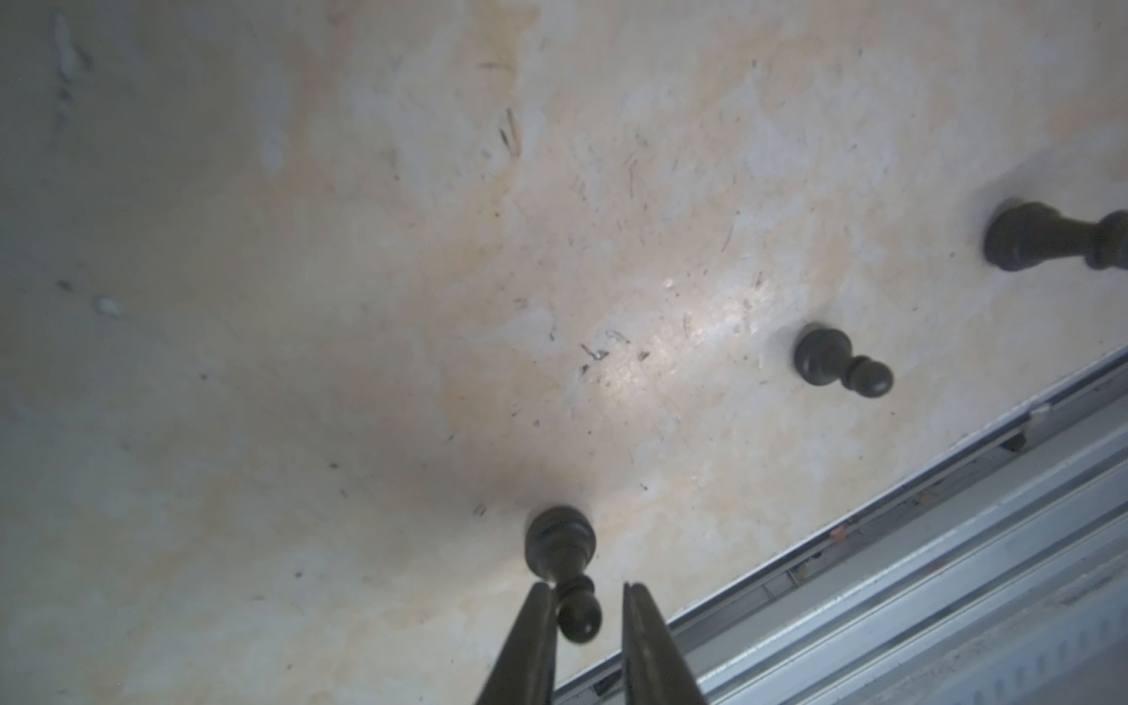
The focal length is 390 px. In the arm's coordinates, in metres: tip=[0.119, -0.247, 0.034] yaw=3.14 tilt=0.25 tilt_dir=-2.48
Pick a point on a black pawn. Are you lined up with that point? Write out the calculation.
Black pawn: at (828, 363)
Spot straight below the gripper: (565, 553)
Gap right in the picture ≈ 0.072 m
Gap up in the picture ≈ 0.044 m
Picture right, in the arm's axes = (cos(yaw), sin(yaw)) = (cos(3.14), sin(3.14)) = (-1.000, 0.002)
Picture up, in the arm's axes = (-sin(yaw), cos(yaw)) = (-0.002, -1.000)
Move = gap right * picture right + gap up * picture up = 0.072 * (-1.000, 0.002) + 0.044 * (-0.002, -1.000) = (-0.072, -0.044) m
Target = tip + move = (0.119, -0.247) + (-0.072, -0.044) = (0.047, -0.291) m
Distance to move = sqrt((-0.072)^2 + (-0.044)^2) = 0.084 m
Lined up (within 0.02 m)? 0.084 >= 0.02, so no
